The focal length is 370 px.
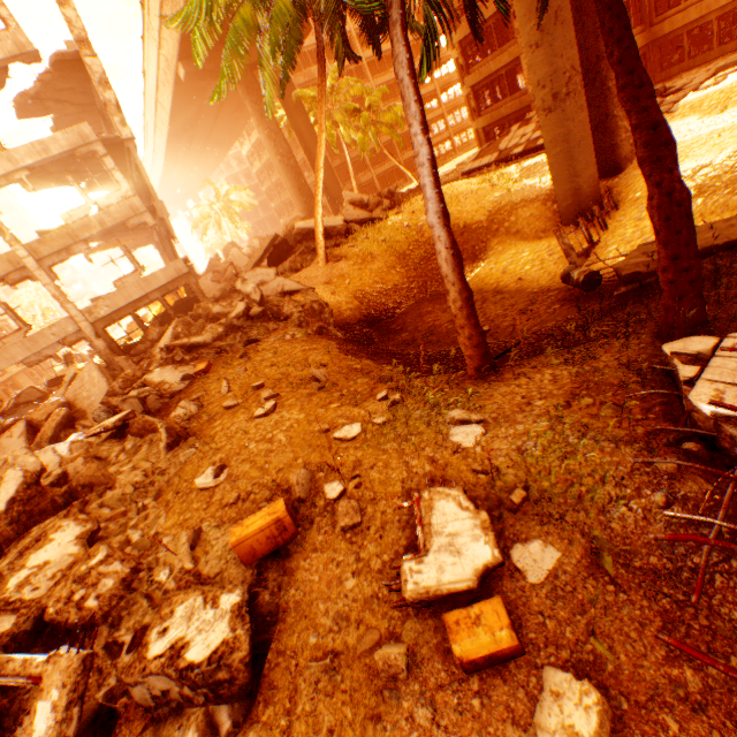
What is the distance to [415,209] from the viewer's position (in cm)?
2114

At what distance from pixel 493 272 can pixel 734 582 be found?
13.7 meters

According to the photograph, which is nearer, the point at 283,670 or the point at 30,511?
the point at 283,670

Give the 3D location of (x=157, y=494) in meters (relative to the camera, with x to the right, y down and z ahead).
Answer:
(-3.86, 2.30, 6.73)

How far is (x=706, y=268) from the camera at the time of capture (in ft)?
23.5

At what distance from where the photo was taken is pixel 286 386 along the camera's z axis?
8.52 meters

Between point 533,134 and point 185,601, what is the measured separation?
30.3 meters

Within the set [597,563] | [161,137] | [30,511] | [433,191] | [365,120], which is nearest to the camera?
[597,563]

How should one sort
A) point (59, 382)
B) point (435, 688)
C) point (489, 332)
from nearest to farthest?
point (435, 688), point (489, 332), point (59, 382)

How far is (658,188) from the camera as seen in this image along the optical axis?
4.97m

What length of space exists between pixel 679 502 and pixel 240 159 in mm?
88506

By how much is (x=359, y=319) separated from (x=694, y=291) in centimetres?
1064

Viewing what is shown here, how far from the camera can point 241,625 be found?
3.48m

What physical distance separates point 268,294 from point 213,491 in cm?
1108

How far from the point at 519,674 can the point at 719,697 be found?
1217mm

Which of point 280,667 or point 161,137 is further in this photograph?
point 161,137

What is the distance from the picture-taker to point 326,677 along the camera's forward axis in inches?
131

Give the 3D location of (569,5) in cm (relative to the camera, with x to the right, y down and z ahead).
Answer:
(738, -1335, 1354)

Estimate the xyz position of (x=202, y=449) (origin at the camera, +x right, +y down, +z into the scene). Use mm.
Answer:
(-3263, 1592, 7227)

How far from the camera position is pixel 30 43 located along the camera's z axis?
13.9 metres

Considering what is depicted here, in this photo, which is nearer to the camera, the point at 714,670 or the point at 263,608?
the point at 714,670

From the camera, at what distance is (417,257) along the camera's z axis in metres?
17.8

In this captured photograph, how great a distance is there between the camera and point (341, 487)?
491cm
